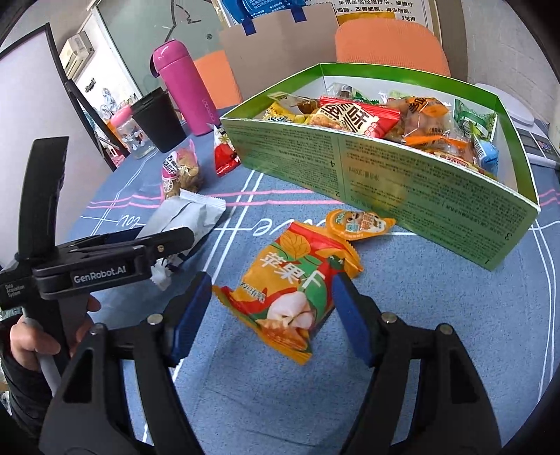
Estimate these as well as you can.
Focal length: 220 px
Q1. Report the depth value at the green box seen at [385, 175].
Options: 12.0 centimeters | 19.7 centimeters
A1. 12.0 centimeters

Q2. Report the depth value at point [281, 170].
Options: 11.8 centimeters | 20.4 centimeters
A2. 20.4 centimeters

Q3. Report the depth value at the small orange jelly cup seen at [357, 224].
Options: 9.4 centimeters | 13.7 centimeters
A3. 13.7 centimeters

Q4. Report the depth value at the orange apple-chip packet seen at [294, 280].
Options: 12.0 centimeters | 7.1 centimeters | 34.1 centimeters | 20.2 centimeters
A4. 12.0 centimeters

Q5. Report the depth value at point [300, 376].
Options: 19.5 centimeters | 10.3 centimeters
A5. 10.3 centimeters

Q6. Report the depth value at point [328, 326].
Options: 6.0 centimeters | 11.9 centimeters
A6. 11.9 centimeters

